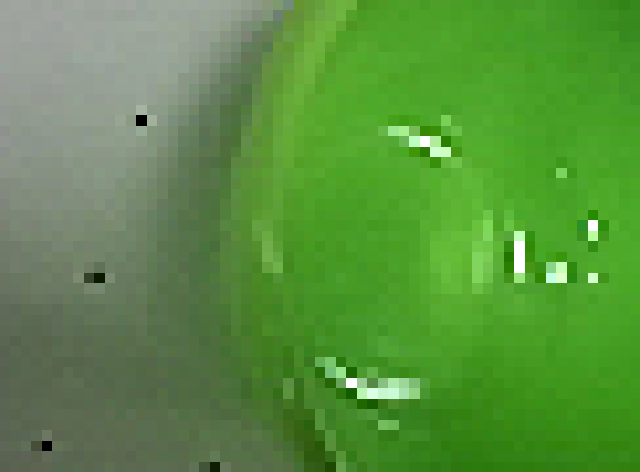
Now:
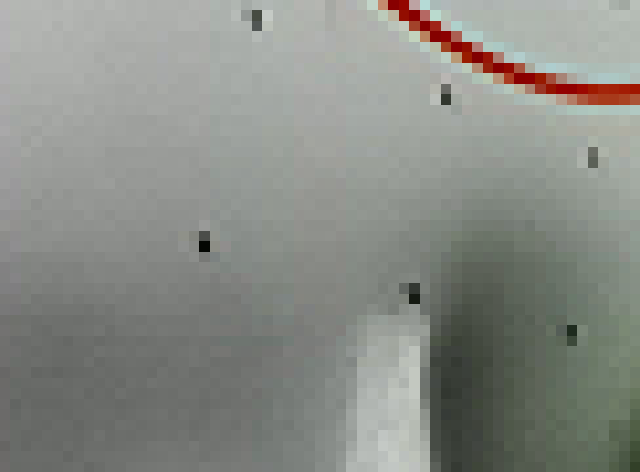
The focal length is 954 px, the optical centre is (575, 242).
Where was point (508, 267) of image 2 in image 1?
out of view
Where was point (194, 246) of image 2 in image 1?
out of view
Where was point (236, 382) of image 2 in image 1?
out of view
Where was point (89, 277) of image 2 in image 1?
out of view
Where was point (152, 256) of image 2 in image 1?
out of view
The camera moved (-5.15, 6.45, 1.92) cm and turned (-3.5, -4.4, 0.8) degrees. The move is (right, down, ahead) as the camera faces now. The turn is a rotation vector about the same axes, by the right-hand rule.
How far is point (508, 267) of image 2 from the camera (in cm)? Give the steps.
Same point in image 1: out of view, so can't triangulate
Depth by eye ≈ 12.4 cm
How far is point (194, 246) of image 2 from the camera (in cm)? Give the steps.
Same point in image 1: out of view, so can't triangulate
Depth by eye ≈ 9.8 cm
